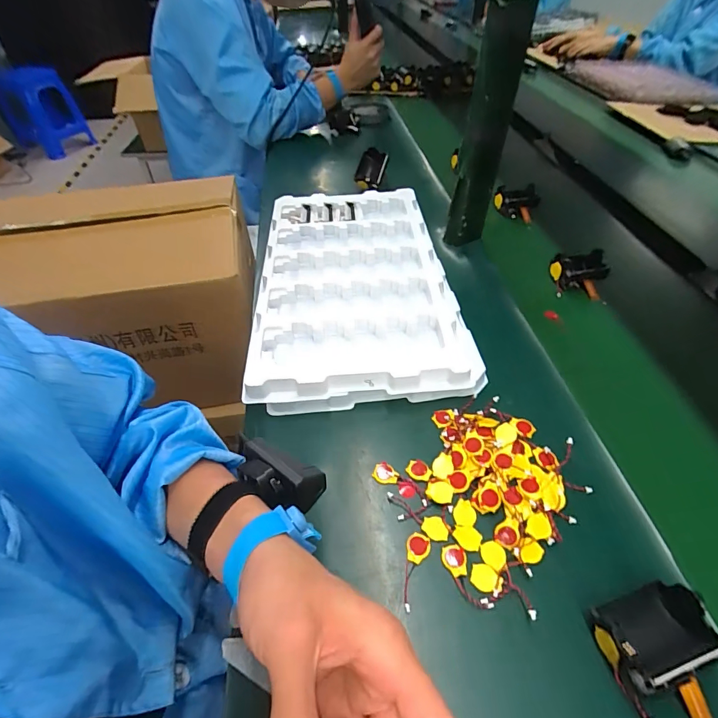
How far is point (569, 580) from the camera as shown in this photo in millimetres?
327

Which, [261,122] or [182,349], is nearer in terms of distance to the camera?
[182,349]

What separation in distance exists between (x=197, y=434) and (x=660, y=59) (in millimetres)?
1713

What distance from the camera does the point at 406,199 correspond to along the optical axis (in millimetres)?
681

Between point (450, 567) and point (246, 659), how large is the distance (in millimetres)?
170

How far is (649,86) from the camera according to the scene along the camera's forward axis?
106.2 centimetres

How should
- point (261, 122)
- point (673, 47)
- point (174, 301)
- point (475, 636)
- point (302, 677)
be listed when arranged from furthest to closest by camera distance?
1. point (673, 47)
2. point (261, 122)
3. point (174, 301)
4. point (475, 636)
5. point (302, 677)

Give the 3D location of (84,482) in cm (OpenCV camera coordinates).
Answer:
(-16.3, 7.3, 24.1)

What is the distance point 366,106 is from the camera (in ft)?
3.688

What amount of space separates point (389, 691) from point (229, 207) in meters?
0.621

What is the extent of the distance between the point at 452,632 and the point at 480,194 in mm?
519

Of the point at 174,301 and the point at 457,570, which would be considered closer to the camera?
the point at 457,570

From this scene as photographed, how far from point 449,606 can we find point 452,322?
29.2cm

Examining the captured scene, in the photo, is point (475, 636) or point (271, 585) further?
point (475, 636)

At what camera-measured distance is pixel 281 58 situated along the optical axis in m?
1.263

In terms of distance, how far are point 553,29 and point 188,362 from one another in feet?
5.615

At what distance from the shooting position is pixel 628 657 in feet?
0.883

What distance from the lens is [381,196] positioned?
693 millimetres

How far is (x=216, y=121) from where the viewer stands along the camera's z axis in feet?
3.560

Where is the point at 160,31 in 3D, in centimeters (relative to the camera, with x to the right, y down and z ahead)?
(-55.8, -92.1, 114.0)

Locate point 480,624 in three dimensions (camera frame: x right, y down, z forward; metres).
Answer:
(0.092, 0.202, 0.308)

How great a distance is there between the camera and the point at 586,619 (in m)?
0.304

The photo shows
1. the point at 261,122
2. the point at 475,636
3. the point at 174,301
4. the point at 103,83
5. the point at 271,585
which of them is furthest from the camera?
the point at 103,83
